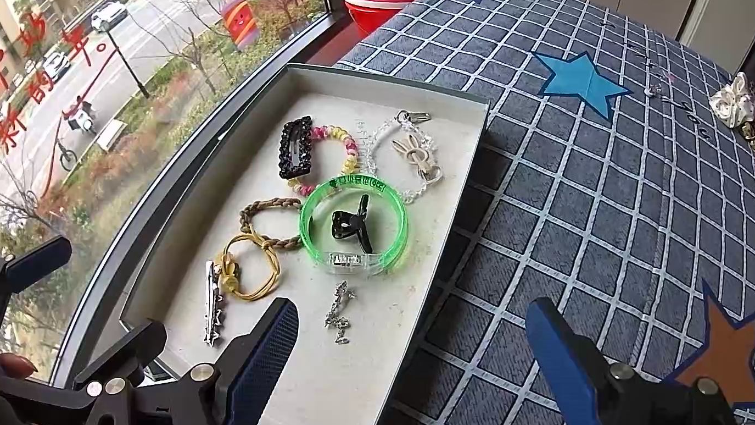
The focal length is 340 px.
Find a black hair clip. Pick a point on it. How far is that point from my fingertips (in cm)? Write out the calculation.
Where the fingertips would meet: pixel (413, 307), depth ~ 12.9 cm
Black hair clip: pixel (344, 224), depth ~ 23.0 cm
Ahead = object depth - fingertip depth = 23.0 - 12.9 = 10.1 cm
Right of the fingertips ~ -4.6 cm
Down from the fingertips ~ -3.0 cm
Distance = sqrt(ahead**2 + right**2 + down**2) = sqrt(10.1**2 + (-4.6)**2 + (-3.0)**2) = 11.5 cm
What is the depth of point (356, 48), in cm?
36.7
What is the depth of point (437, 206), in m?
0.254
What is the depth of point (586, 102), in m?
0.313
